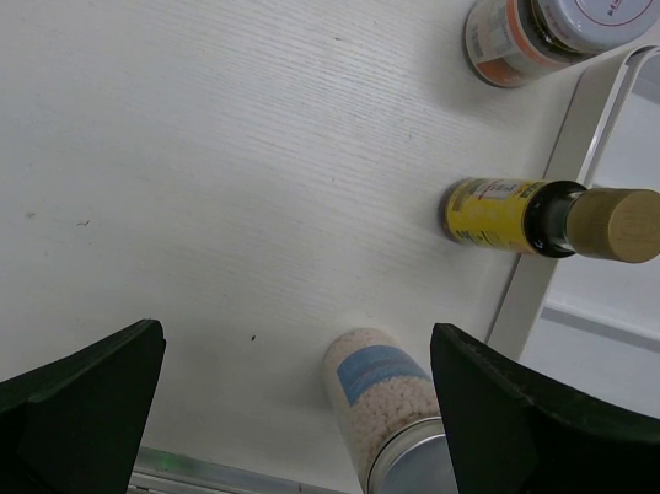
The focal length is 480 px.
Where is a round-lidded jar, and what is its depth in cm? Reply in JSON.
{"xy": [532, 27], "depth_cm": 23.6}
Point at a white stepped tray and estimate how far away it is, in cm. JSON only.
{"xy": [622, 332], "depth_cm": 34.7}
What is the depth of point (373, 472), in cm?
19.5
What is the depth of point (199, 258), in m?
0.311
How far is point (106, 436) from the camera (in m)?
0.112
